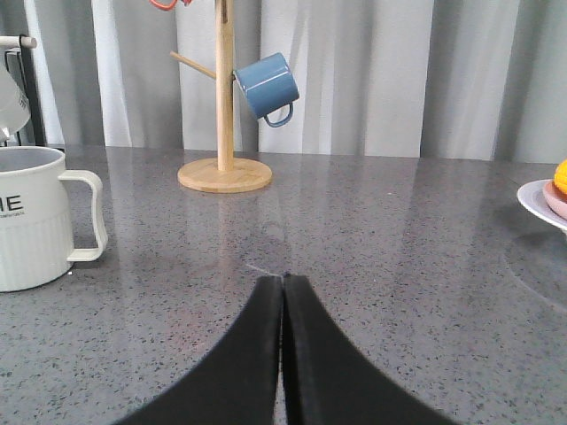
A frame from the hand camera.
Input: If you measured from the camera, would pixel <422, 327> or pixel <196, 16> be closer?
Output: pixel <422, 327>
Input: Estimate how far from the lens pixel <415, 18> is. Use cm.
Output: 67.0
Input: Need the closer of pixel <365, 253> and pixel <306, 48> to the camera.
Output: pixel <365, 253>
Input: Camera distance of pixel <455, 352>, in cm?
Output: 29.4
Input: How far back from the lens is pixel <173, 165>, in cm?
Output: 66.8
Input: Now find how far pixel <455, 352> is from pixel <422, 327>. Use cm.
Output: 3.0
